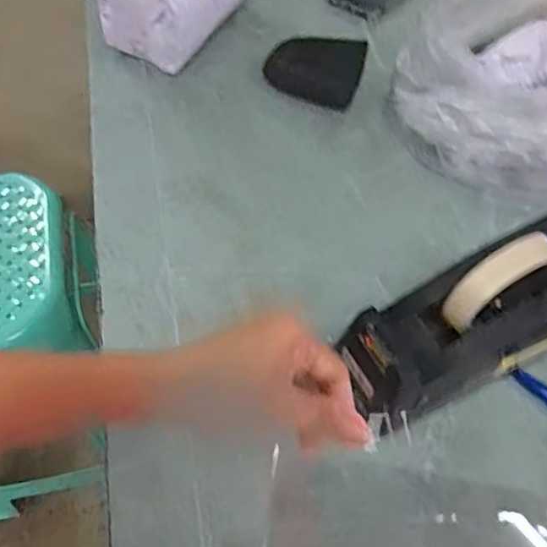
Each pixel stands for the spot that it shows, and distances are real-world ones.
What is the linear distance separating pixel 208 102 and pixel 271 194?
154 mm

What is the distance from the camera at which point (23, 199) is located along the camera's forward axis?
919mm

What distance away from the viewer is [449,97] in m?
0.580

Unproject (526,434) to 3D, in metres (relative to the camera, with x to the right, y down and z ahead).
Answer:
(0.187, 0.120, 0.477)

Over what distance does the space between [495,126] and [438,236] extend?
0.369 ft

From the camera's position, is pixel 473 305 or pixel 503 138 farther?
pixel 503 138

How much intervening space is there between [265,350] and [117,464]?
0.177 metres

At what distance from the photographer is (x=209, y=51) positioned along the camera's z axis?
2.384 feet

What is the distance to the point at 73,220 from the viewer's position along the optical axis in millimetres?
982

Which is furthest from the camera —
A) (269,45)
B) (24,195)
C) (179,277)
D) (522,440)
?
(24,195)

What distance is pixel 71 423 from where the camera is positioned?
338 mm

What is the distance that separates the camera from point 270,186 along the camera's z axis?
0.612 metres

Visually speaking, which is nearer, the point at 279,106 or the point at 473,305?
the point at 473,305

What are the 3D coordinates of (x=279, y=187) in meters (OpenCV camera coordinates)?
(0.005, -0.088, 0.612)

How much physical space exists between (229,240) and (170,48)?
0.249m

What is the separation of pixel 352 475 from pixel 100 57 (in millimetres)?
566

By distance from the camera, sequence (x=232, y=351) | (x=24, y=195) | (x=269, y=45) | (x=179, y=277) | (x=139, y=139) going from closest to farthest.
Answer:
1. (x=232, y=351)
2. (x=179, y=277)
3. (x=139, y=139)
4. (x=269, y=45)
5. (x=24, y=195)

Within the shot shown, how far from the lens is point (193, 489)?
0.437 m

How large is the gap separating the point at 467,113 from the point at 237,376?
376mm

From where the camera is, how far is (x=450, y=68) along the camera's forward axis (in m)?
0.564

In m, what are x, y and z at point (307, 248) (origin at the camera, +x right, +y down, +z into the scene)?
(0.031, -0.025, 0.579)

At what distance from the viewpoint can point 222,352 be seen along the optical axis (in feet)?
1.101

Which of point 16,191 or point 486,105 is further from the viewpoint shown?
point 16,191
